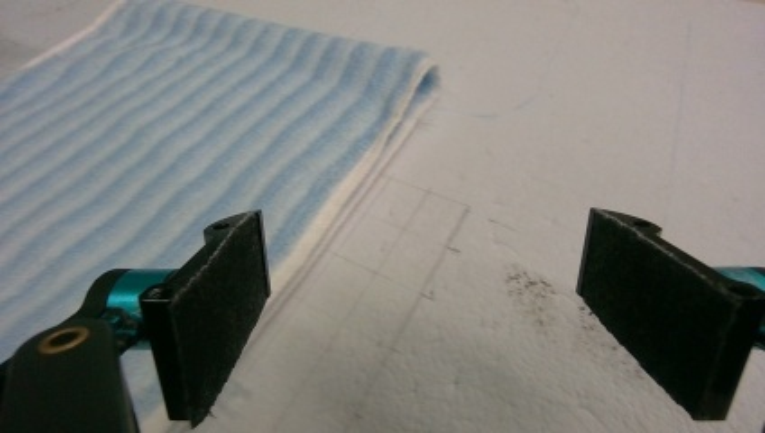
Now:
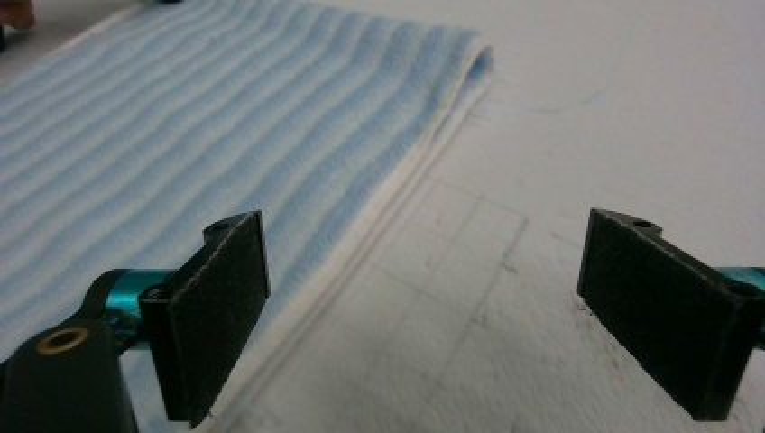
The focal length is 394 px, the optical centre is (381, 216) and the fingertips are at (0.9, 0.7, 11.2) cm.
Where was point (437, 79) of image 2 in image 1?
[390, 93]
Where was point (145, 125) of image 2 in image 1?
[116, 137]
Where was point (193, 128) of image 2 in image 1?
[164, 140]
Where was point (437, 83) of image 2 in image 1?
[390, 96]
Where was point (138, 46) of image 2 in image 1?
[103, 64]
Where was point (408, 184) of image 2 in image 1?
[365, 183]
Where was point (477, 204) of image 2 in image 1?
[424, 197]
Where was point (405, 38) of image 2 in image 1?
[362, 57]
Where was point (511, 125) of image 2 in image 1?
[455, 130]
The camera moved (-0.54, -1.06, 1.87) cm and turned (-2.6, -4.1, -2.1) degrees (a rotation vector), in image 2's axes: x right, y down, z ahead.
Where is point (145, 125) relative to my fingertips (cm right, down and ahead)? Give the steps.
Match in image 1: (116, 137)
Lens distortion: small, but the point shifts too little to triangulate reliably
Depth ≈ 21.1 cm
Right of the camera ≈ -12.8 cm
Down from the camera ≈ -4.9 cm
Offset = (right, down, depth) - fingertips = (-12.8, -4.9, 21.1) - (0.9, 0.7, 11.2) = (-13.7, -5.6, 9.9) cm
Between the fingers? no
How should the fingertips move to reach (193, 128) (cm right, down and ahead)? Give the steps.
Match in image 1: (164, 140)
Lens distortion: small
Corrected for the turn = (164, 140) rotated by (2.6, 4.1, 2.1) degrees = (201, 117)
Disparity in y = 117 - 128 = -11 px
Pixels from centre = 117 - 216 = -99 px
Depth = (focal length · move down - pixels from centre · move ahead) / disparity = (394 · (-1.06) - (-99) · 1.87) / (-11) = (-417.64 - (-185.13)) / (-11) = -232.51 / (-11) = 21.1 cm
Right of the camera = (x - centre x) · depth / focal length = (193 - 381) · 21.1 / 394 = -10.1 cm
Down from the camera = (y - centre y) · depth / focal length = (128 - 216) · 21.1 / 394 = -4.7 cm
Offset = (right, down, depth) - fingertips = (-10.1, -4.7, 21.1) - (0.9, 0.7, 11.2) = (-11.0, -5.4, 9.9) cm
Between the fingers? no
